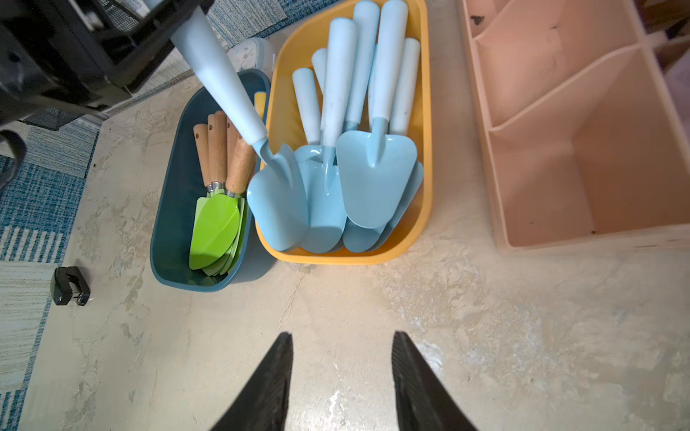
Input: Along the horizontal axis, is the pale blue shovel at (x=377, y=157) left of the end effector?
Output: No.
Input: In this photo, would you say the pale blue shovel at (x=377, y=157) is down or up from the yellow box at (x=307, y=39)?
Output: Down.
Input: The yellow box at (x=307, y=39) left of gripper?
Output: Yes.
